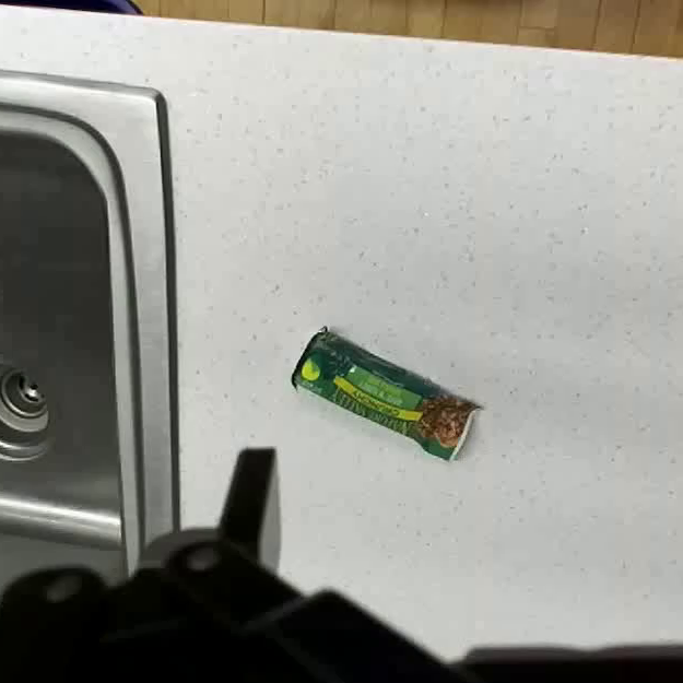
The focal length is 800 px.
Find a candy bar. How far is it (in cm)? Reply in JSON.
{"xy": [389, 396], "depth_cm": 55.0}
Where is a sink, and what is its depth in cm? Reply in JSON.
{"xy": [149, 329], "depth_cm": 58.3}
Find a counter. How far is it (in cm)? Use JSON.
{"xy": [620, 274], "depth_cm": 51.7}
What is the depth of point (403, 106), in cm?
49.6
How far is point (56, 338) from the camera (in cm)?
75.1
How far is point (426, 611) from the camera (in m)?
0.648
